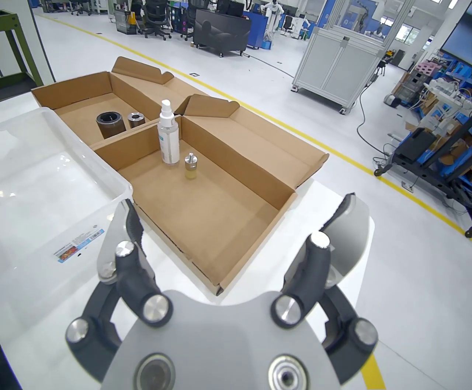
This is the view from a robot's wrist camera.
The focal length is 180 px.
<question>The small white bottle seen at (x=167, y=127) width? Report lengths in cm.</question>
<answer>approx. 4.0 cm</answer>
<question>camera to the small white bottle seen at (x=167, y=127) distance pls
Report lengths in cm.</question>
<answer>approx. 34.0 cm</answer>
